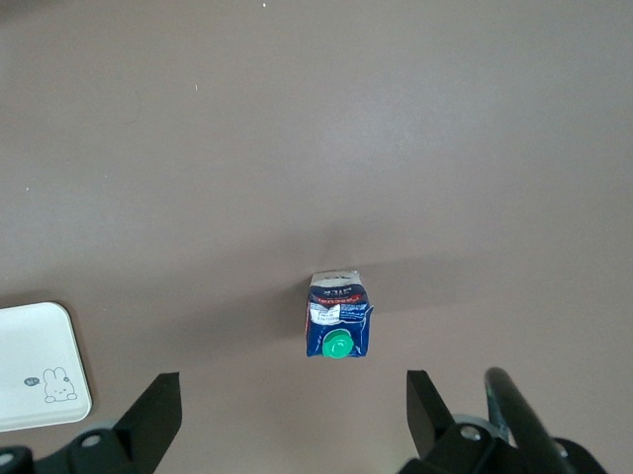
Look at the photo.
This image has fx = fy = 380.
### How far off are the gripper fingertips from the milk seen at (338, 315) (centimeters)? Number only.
25

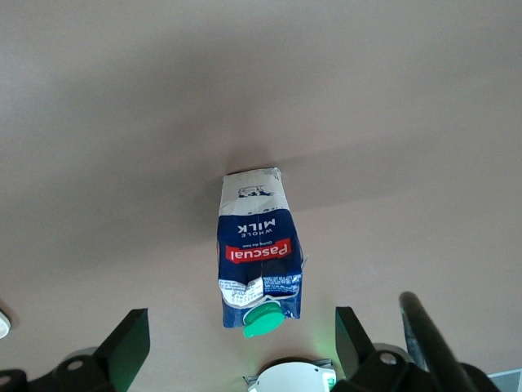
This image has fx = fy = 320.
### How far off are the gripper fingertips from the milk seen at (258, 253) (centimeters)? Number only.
10

